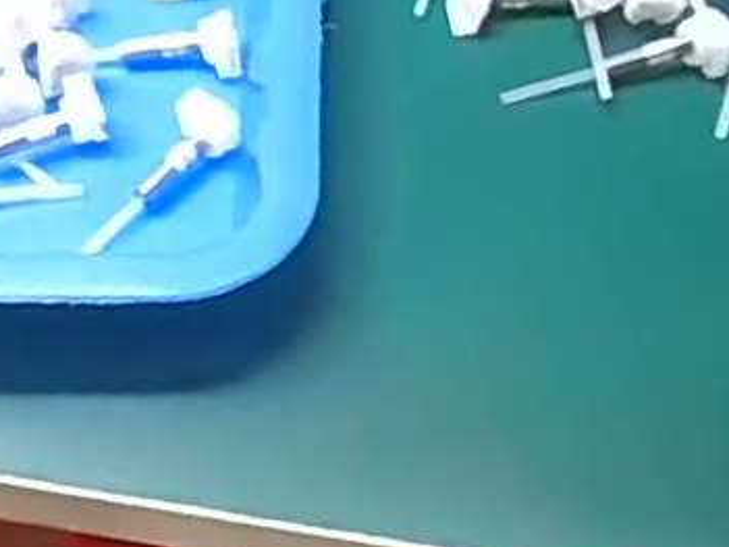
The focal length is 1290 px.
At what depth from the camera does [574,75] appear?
1.292 ft

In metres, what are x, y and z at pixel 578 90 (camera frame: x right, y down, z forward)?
(0.063, -0.054, 0.392)

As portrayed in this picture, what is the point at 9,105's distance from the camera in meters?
0.368

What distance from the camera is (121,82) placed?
383 millimetres

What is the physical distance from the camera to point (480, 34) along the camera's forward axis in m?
0.407

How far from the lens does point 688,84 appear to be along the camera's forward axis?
39.1 centimetres

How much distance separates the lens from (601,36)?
1.347ft

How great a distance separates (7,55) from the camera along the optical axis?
1.239 ft

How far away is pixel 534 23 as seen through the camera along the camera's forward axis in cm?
40.6

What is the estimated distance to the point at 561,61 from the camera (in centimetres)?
39.8

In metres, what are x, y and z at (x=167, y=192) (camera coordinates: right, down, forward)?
(-0.056, -0.023, 0.360)

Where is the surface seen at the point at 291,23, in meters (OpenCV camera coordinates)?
(-0.021, -0.070, 0.365)
